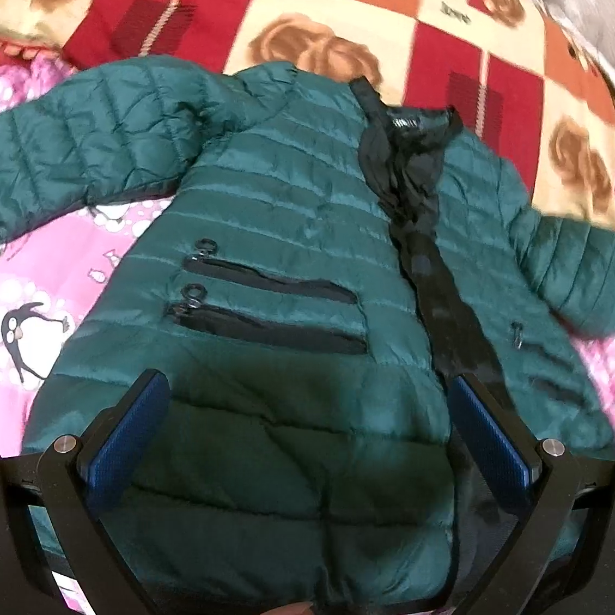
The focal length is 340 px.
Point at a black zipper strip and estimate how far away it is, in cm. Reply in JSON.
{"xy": [205, 266], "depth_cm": 20.3}
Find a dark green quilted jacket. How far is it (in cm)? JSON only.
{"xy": [302, 470], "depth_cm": 12.7}
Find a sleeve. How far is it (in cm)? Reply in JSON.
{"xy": [120, 131], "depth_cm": 24.5}
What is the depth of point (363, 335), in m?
0.189
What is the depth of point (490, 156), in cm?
43.5
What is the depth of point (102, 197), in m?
0.235
